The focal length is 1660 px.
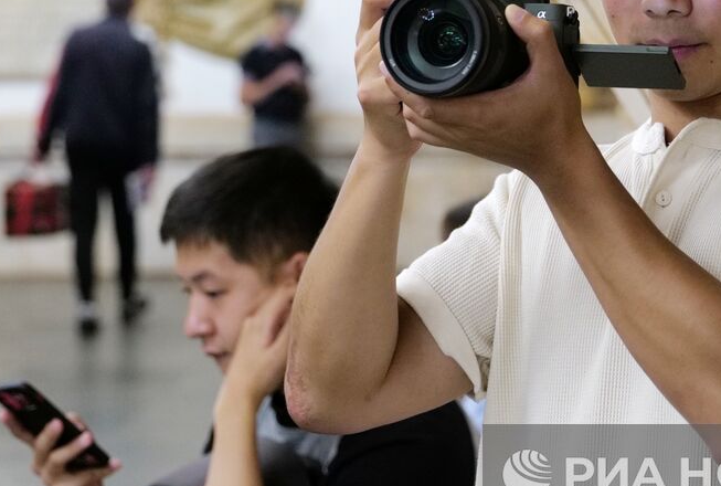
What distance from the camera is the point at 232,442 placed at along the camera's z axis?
7.13 feet

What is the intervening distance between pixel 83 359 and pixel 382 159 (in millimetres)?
6641

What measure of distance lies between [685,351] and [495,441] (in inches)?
10.3

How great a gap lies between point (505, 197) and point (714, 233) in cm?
21

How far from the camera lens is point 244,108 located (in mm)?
10708

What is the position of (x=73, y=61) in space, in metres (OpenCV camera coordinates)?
(-1.48, -0.94, 8.69)

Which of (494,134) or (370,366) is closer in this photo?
(494,134)

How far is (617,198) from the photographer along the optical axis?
1182 millimetres

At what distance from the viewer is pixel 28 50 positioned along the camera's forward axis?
434 inches

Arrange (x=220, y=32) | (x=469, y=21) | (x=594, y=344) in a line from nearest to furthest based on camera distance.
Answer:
(x=469, y=21)
(x=594, y=344)
(x=220, y=32)

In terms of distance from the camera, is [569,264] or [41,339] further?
[41,339]

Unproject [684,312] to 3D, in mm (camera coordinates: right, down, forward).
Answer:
(225, 48, 1147)

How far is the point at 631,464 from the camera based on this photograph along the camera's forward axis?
1315mm

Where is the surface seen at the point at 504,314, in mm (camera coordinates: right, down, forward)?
(121, 60, 1399)

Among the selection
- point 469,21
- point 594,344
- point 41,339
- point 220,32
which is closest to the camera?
point 469,21

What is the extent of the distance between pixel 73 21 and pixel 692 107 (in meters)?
9.97

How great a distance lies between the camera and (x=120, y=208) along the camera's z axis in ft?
29.6

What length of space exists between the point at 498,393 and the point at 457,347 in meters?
0.05

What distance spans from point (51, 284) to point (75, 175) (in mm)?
2195

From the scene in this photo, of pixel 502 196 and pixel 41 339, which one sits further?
pixel 41 339

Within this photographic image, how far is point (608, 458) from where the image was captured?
1325 mm

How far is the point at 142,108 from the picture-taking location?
8.82m

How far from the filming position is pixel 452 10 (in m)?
1.14
